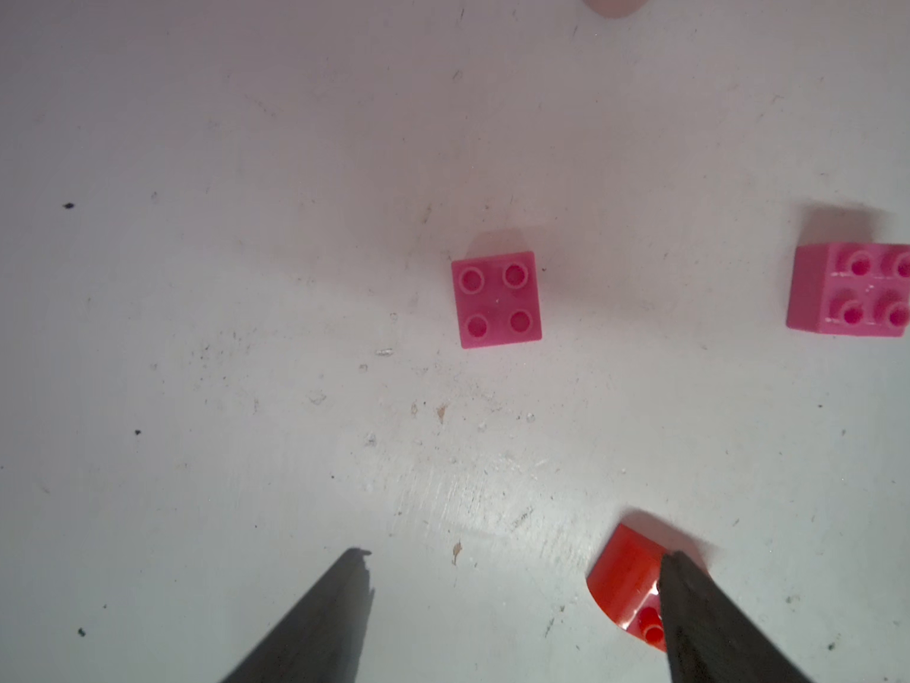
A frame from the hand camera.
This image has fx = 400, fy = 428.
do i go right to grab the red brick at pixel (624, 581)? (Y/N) Y
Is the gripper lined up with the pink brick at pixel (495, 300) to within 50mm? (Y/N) Y
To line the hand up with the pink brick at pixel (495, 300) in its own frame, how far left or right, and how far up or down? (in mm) left: 4, up: 35
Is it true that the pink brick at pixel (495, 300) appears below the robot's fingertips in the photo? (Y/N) N
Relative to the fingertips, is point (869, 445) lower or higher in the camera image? higher
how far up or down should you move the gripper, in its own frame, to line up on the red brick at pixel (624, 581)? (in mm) down: 73
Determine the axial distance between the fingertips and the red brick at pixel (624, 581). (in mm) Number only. 48
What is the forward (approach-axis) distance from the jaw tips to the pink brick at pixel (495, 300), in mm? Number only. 80
